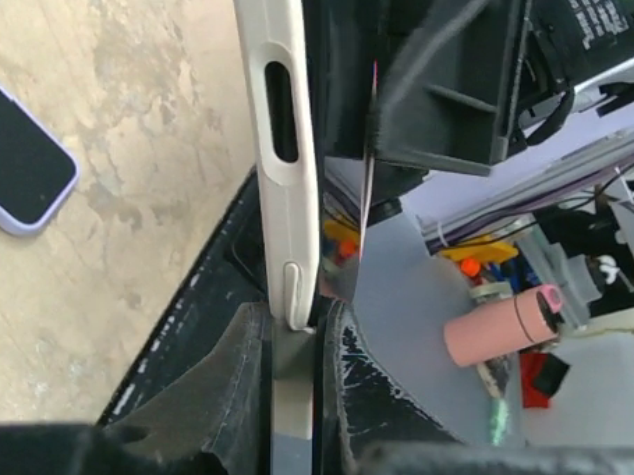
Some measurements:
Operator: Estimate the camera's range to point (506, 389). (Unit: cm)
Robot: 89.3 centimeters
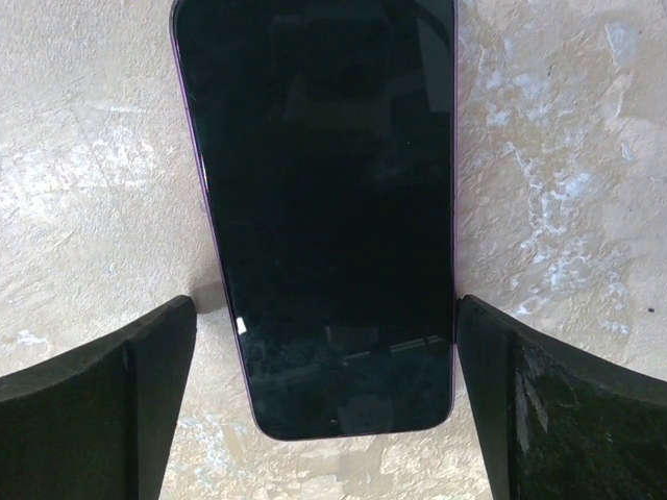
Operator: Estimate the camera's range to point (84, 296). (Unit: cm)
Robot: 15.1 centimeters
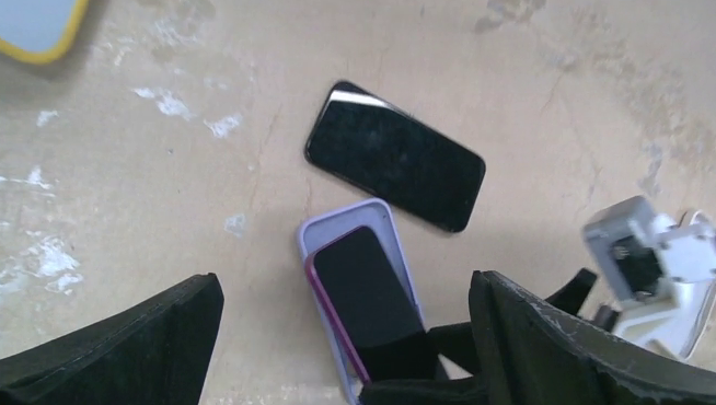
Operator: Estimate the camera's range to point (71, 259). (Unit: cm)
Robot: 29.4 centimeters
